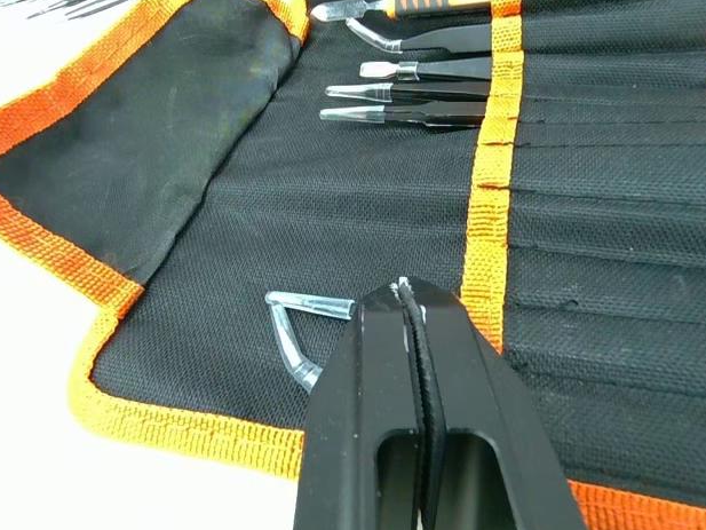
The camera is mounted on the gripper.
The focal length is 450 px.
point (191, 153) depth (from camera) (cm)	15.3
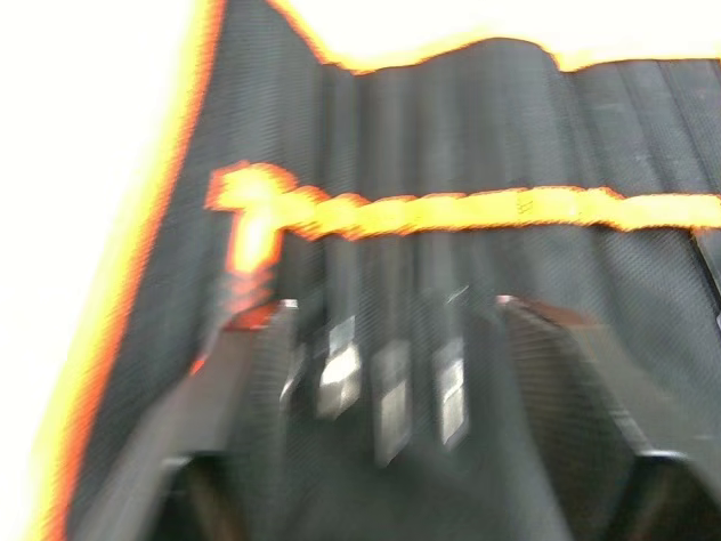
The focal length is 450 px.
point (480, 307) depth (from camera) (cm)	12.4
